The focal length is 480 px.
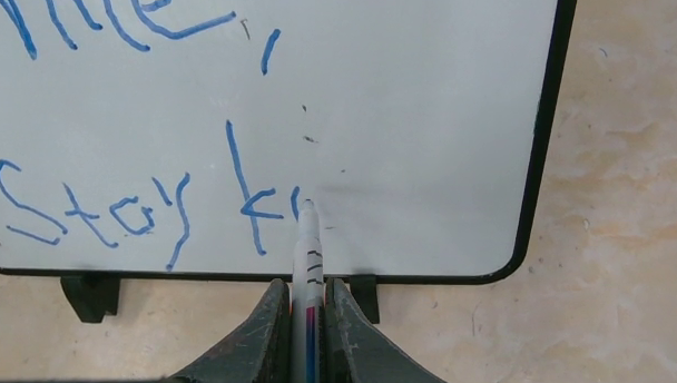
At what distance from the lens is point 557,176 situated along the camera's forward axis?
10.77 inches

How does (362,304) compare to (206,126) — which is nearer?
(206,126)

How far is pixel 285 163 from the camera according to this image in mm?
211

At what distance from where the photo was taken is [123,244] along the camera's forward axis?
0.253 meters

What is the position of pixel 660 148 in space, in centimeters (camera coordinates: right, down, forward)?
(17.9, -2.3, 27.2)

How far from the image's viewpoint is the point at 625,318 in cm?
24.5

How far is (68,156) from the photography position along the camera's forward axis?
223 mm

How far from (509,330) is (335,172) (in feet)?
0.418

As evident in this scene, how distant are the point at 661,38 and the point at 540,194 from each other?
12.3 cm

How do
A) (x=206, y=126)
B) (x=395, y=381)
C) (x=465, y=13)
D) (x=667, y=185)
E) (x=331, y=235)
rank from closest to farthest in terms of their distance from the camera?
(x=395, y=381) < (x=465, y=13) < (x=206, y=126) < (x=331, y=235) < (x=667, y=185)

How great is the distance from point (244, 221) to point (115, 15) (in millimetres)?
103

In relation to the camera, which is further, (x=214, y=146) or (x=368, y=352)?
(x=214, y=146)

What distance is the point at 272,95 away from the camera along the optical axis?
0.193m

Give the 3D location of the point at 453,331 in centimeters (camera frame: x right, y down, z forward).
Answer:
(6.1, 7.4, 25.2)

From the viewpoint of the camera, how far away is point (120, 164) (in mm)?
222

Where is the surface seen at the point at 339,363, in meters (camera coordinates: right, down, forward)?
(0.000, 0.029, 0.081)

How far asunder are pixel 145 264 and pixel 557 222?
227 mm

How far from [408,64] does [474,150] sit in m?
0.045

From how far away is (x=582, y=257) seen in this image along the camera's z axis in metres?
0.257

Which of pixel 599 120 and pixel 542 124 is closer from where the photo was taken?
pixel 542 124

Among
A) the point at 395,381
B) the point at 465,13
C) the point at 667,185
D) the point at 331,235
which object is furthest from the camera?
the point at 667,185

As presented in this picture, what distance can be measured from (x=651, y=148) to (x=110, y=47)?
278 millimetres

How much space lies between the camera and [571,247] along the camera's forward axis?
0.260 metres
